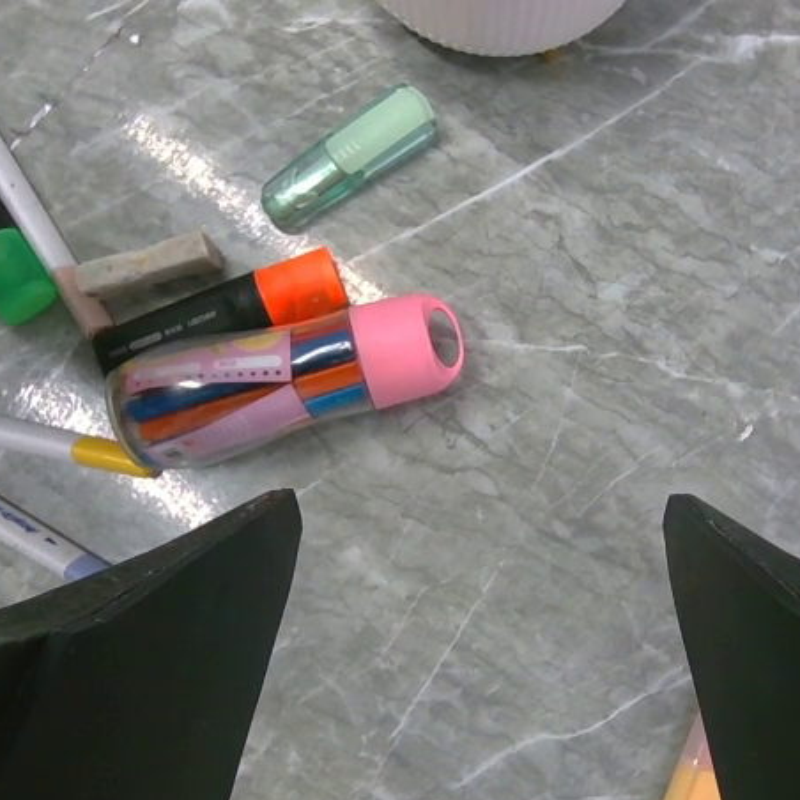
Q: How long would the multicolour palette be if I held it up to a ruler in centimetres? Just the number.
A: no multicolour palette visible
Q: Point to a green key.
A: can't see any green key
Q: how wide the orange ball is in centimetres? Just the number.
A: not in view
Q: How wide does the hand have to open to take the mint highlighter in centimetres? Just the number.
A: 2.6
Q: Locate a pink-capped tube and estimate the distance from the camera (centimetres).
A: 285,379, 26.4 cm
